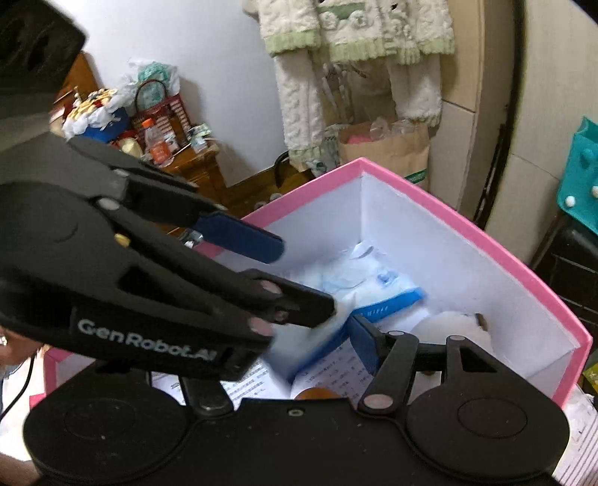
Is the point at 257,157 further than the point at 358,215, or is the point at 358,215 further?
the point at 257,157

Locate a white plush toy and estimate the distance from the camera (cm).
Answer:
(455,325), 13.9 cm

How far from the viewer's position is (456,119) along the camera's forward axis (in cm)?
76.6

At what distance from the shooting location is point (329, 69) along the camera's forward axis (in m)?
0.99

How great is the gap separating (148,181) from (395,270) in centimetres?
20.2

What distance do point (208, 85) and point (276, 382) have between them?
116.2 cm

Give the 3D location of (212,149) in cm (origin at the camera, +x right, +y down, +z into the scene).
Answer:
(-26.1, -34.5, 81.0)

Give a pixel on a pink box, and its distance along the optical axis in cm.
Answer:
(447, 211), 14.9 cm

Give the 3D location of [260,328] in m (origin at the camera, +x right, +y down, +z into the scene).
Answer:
(-0.009, 0.018, 0.071)

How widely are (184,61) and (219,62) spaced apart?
0.494ft

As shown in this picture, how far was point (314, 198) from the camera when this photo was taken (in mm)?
192

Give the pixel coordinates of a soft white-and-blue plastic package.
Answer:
[373,295]

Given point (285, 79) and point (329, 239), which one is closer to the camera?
point (329, 239)

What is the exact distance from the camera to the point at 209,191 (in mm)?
901

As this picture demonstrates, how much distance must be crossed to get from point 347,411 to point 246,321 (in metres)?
0.03

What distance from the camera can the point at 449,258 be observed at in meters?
0.16

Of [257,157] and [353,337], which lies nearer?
[353,337]

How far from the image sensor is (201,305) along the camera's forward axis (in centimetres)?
6.4

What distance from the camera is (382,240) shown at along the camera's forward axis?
23.1cm

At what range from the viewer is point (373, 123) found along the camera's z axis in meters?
0.85
